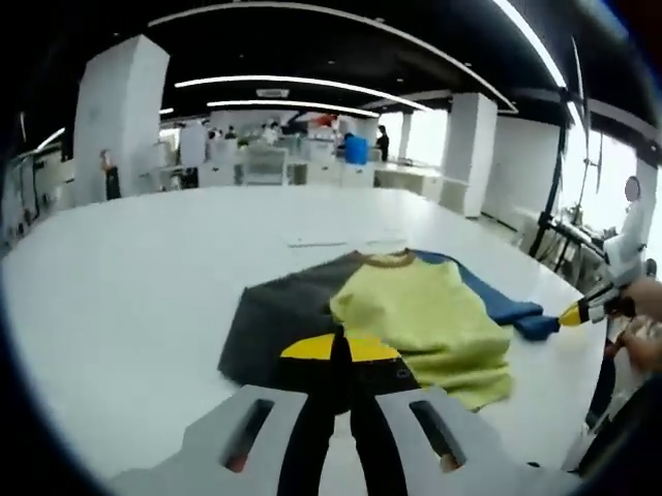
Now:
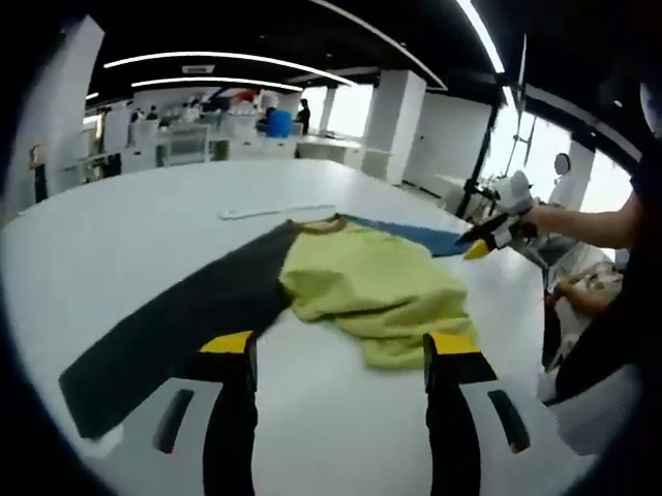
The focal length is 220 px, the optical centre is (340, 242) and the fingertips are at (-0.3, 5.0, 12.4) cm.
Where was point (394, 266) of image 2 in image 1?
[448, 312]
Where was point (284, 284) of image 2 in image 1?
[334, 315]
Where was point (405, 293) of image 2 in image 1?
[444, 340]
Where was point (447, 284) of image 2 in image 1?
[490, 334]
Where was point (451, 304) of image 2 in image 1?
[490, 355]
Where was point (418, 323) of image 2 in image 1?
[450, 372]
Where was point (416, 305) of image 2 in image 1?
[452, 353]
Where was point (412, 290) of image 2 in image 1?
[451, 338]
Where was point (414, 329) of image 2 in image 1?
[444, 377]
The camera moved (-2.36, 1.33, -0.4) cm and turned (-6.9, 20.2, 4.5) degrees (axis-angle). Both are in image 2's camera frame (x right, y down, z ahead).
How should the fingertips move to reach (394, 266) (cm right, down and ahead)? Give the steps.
Same point in image 1: (448, 312)
Lens distortion: too large to triangulate
Depth ≈ 26.1 cm
Right of the camera ≈ 6.6 cm
Down from the camera ≈ 2.9 cm
From the fingertips = (right, down, depth) - fingertips = (6.6, 2.9, 26.1) - (-0.3, 5.0, 12.4) = (6.9, -2.1, 13.7) cm
Would closing now pinch that exact spot? no
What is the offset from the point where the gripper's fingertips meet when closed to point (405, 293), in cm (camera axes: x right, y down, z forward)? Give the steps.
Same point in image 1: (444, 340)
Lens distortion: too large to triangulate
Depth ≈ 21.8 cm
Right of the camera ≈ 6.9 cm
Down from the camera ≈ 5.4 cm
From the fingertips = (right, down, depth) - fingertips = (6.9, 5.4, 21.8) - (-0.3, 5.0, 12.4) = (7.2, 0.4, 9.4) cm
Would closing now pinch that exact spot? no
